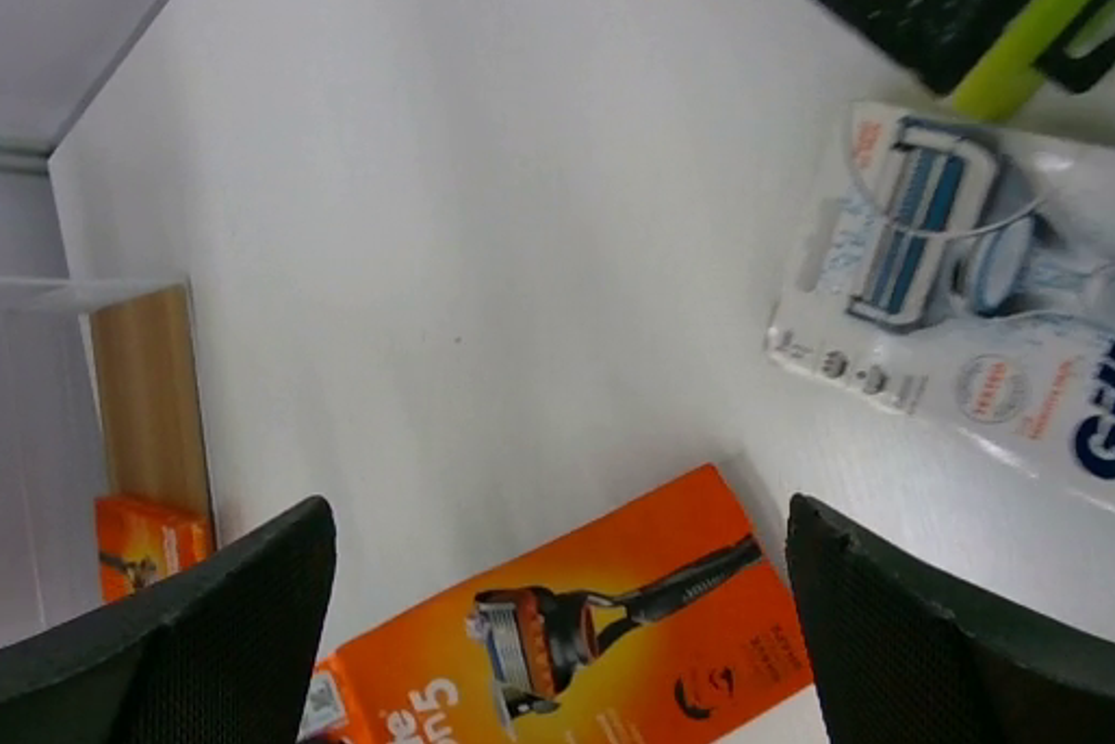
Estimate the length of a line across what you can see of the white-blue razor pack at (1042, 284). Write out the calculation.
Real span ≈ 10.5 cm
Endpoints: (1008, 462), (1070, 143)
Span in the image = √((1070 − 1008)² + (462 − 143)²) = 325 px
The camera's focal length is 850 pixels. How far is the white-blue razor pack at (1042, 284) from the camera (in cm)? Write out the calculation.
Depth = focal length × real span ÷ span in the image = 850 × 10.5 ÷ 325 = 27.5 cm
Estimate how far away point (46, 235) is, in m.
0.885
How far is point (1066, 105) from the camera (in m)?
0.276
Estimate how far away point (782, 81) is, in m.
0.345
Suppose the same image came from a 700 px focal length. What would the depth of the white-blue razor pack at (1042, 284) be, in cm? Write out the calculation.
Depth = focal length × real span ÷ span in the image = 700 × 10.5 ÷ 325 = 22.6 cm
